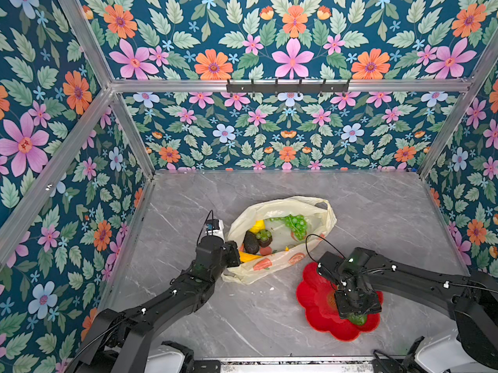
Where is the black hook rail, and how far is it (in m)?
(277, 88), 0.939 m
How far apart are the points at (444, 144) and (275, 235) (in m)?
0.755
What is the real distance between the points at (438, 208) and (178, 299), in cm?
106.2
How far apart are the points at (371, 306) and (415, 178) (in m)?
0.717
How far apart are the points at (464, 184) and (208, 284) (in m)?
0.938
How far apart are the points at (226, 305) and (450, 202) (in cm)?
91.0
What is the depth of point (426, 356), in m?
0.612
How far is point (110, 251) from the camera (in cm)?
99.6
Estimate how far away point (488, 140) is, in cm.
90.6
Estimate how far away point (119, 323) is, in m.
0.448
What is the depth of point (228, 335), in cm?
82.9
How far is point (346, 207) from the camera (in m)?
1.125
